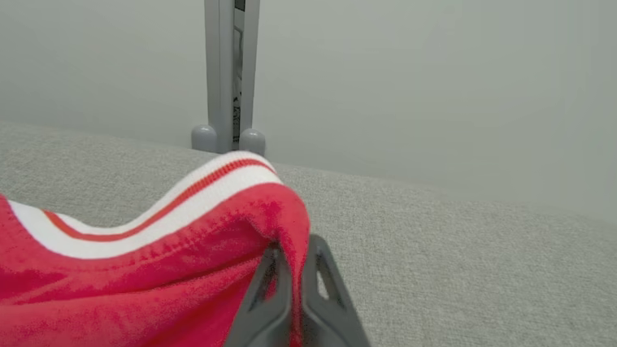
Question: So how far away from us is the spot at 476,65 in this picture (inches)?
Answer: Approximately 21.2 inches.

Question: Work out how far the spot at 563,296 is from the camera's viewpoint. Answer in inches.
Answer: I'd estimate 9.5 inches.

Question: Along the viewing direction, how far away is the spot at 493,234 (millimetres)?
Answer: I'd estimate 287 millimetres.

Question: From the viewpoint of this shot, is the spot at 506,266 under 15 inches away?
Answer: Yes

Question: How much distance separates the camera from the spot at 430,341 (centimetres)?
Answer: It's about 19.3 centimetres away.

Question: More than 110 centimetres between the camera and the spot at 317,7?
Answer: No

